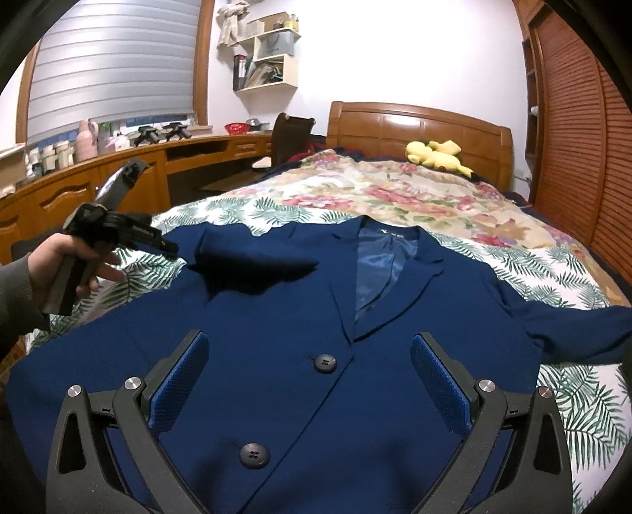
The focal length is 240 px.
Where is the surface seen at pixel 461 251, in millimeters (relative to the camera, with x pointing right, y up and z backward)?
(327, 24, -450)

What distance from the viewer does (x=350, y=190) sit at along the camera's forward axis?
0.927 metres

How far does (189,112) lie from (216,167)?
2.041 feet

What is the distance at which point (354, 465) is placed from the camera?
113mm

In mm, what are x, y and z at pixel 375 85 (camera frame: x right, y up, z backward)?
(521, 1397, -1505)

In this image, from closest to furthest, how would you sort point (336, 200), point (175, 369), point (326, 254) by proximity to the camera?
point (175, 369) < point (326, 254) < point (336, 200)

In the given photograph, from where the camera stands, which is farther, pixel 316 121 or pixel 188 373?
pixel 316 121

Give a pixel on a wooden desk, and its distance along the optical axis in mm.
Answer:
(146, 199), 1000 mm

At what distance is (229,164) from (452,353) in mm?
1768

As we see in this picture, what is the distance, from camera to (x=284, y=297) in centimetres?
28.6

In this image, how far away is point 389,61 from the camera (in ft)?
4.441

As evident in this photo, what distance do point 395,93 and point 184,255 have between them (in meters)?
1.919

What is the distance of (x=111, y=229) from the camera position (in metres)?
0.212

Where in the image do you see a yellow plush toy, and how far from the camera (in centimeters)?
(435,154), 133.1 centimeters

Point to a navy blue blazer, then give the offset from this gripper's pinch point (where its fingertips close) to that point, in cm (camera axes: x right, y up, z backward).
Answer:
(316, 316), offset (0.7, -2.3, -13.3)

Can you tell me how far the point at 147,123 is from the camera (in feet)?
4.003

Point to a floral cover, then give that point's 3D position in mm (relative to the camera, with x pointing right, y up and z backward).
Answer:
(395,198), at (322, 240, -847)

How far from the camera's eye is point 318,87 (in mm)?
1687

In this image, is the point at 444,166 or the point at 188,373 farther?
the point at 444,166

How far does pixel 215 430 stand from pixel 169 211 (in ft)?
2.305

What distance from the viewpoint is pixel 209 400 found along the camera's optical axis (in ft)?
0.492
